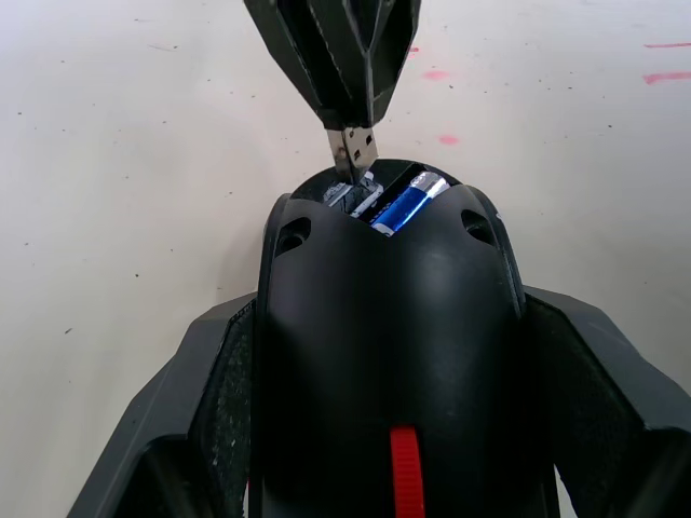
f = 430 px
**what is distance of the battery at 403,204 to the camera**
96 millimetres

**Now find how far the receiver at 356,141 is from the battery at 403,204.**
17 millimetres

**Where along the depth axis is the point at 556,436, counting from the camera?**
73 millimetres

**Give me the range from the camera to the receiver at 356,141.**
94 millimetres

